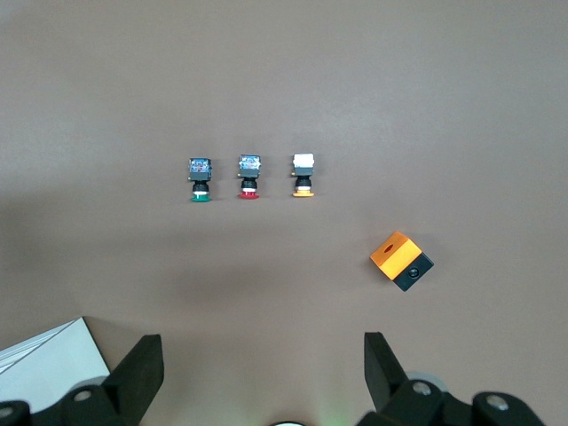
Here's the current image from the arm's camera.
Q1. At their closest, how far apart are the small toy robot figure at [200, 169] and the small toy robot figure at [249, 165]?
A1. 0.05 m

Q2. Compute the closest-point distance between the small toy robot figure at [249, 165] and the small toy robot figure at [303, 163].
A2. 0.06 m

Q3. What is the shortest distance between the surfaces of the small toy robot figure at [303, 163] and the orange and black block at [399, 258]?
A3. 0.16 m

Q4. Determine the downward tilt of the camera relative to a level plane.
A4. 82°

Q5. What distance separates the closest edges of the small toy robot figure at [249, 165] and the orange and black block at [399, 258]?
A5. 0.24 m

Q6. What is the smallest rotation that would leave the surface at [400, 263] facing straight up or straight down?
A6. 5°

